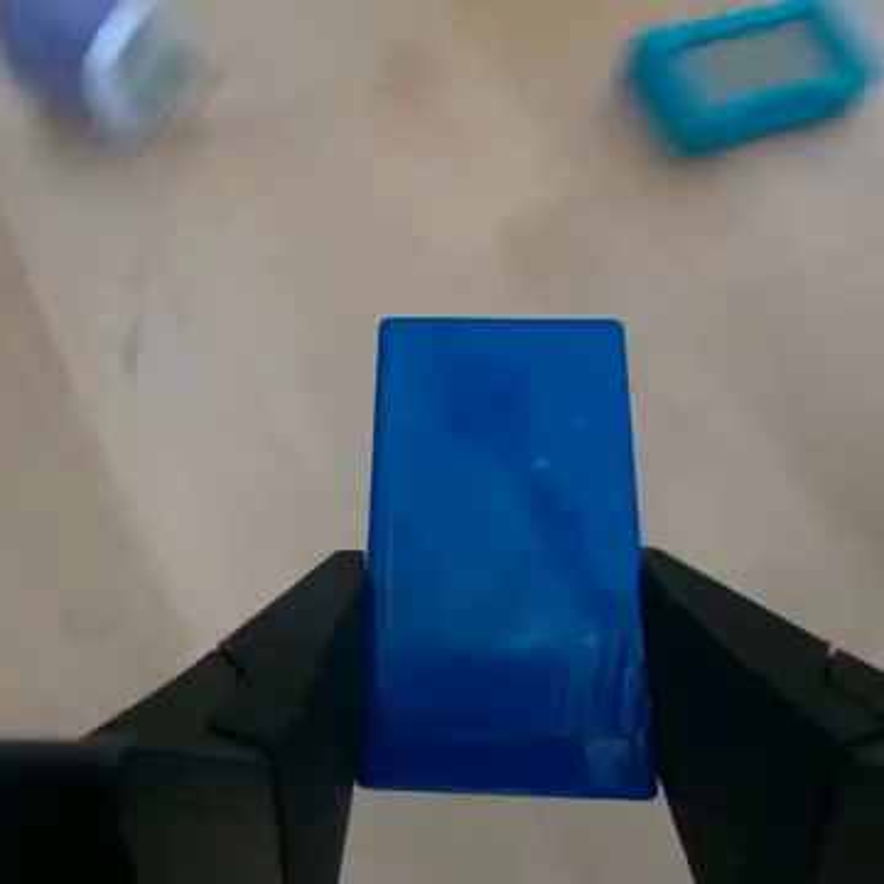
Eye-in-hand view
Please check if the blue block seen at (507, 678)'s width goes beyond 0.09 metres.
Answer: No.
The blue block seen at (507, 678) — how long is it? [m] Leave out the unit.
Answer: 0.064
